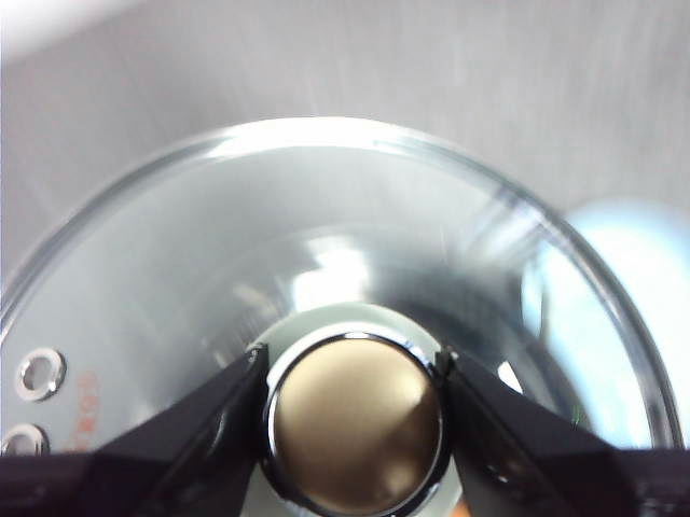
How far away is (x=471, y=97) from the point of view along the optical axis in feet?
1.70

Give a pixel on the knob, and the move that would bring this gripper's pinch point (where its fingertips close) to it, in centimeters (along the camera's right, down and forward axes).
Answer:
(356, 425), offset (0.1, 0.9, -2.9)

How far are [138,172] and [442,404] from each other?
0.19 m

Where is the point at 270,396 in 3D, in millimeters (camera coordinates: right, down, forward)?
(-18, 31, 109)

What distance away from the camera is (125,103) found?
20.13 inches

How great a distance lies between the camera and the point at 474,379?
4.10 inches

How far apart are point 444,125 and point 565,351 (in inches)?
13.24

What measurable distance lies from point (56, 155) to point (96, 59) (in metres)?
0.12

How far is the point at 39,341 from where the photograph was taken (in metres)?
0.23

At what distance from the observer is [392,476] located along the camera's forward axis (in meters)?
0.10

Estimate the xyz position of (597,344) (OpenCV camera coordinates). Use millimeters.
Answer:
(109, 38, 219)

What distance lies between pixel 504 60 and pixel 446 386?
1.671 ft

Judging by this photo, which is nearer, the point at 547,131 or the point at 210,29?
the point at 547,131

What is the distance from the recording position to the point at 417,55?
0.54 metres

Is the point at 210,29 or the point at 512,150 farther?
the point at 210,29

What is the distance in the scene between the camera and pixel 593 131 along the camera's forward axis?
0.50m

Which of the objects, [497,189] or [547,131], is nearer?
[497,189]

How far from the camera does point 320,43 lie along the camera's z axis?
1.785 feet
